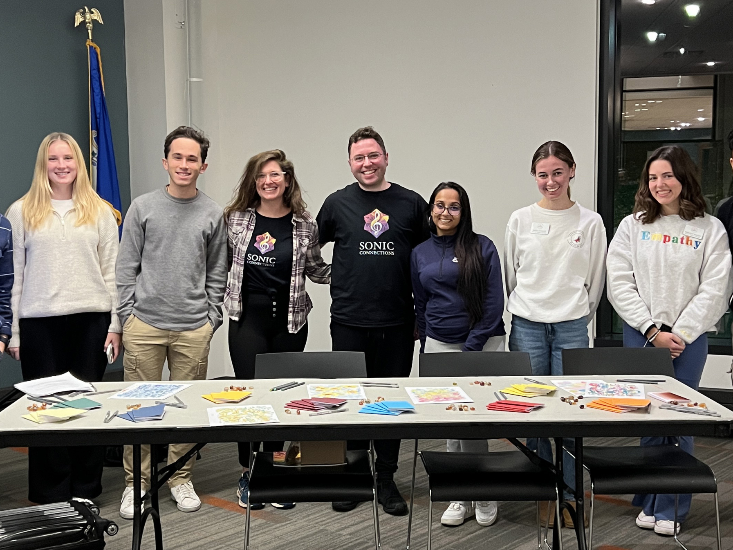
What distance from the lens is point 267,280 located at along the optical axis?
3858 millimetres

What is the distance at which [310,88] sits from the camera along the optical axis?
5985 mm

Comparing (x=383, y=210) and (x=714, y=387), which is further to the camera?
(x=714, y=387)

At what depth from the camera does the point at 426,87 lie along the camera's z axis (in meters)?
5.70

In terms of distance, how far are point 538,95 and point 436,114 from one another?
686 millimetres

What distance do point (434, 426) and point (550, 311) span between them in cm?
125

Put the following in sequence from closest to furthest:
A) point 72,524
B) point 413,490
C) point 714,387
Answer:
point 72,524 → point 413,490 → point 714,387

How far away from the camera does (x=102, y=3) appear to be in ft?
19.4

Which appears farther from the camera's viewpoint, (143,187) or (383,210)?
(143,187)

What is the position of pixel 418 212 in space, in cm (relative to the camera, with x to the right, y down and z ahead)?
(24, -29, 389)

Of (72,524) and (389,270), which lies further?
(389,270)

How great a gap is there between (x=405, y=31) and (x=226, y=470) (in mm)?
3168

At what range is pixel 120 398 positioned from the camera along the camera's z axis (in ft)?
9.27

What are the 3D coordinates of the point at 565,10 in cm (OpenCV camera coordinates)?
(128, -171, 538)

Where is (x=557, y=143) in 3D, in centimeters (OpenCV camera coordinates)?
(82, -56, 356)

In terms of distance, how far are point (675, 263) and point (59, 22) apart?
14.2ft

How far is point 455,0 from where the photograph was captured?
5.60 metres

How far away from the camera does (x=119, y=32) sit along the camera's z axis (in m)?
6.04

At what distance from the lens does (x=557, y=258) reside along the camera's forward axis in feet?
11.8

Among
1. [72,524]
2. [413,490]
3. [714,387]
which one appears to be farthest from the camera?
[714,387]

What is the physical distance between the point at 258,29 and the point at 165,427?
4.25m

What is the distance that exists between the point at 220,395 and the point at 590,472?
1.33 m

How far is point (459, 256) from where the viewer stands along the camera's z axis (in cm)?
363
